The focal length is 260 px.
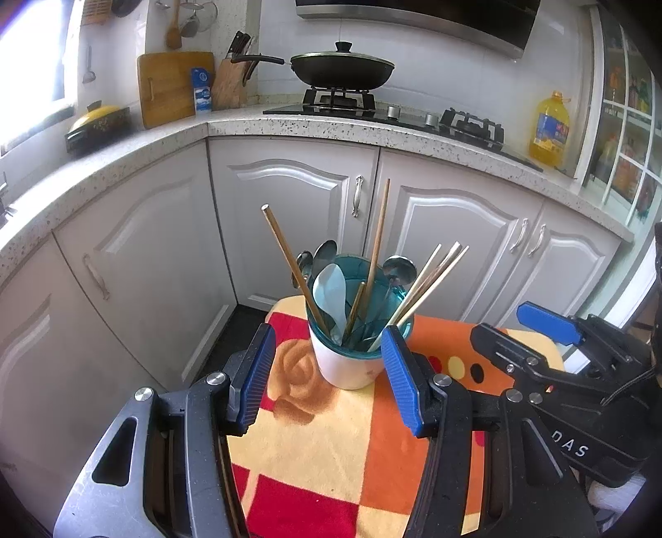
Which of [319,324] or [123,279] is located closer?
[319,324]

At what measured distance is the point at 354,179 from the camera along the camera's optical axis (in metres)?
0.567

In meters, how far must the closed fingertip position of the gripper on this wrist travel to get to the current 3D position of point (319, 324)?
0.131

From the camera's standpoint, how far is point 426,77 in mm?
757

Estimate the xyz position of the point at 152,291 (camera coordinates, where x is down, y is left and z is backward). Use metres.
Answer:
(0.048, 0.419, -0.505)

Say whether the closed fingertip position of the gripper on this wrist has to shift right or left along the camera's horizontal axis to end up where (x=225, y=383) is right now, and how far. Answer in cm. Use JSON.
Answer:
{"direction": "left", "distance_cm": 3.3}

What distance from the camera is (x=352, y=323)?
284 mm

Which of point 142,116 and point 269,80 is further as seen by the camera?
point 269,80

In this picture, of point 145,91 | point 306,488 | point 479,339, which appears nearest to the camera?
point 479,339

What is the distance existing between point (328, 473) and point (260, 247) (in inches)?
26.01

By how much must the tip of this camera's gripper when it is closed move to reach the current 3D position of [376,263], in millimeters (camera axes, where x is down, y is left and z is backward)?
(-43, -59, -171)

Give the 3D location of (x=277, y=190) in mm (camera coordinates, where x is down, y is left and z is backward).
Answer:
(-209, 130, -633)

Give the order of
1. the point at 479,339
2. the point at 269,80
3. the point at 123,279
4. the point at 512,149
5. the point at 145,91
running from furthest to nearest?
the point at 269,80
the point at 512,149
the point at 145,91
the point at 123,279
the point at 479,339

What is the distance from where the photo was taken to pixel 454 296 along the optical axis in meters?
0.719

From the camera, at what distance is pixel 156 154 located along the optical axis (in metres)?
0.396

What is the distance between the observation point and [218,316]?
86.6 centimetres

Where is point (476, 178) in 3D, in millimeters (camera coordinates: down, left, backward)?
(-212, -341, -485)

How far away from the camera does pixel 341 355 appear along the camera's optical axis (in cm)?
24.0

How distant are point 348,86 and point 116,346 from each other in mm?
902

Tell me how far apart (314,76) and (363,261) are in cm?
61.7

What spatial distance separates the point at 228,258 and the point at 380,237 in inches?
26.97

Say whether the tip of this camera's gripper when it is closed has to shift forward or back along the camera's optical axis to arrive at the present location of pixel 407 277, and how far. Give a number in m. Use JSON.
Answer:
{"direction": "forward", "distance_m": 0.145}

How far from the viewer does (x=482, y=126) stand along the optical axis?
1.995 ft

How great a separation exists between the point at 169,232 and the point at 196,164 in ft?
0.635

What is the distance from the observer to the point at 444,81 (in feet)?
2.445

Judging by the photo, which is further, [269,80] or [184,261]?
[269,80]

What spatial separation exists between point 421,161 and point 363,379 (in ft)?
1.516
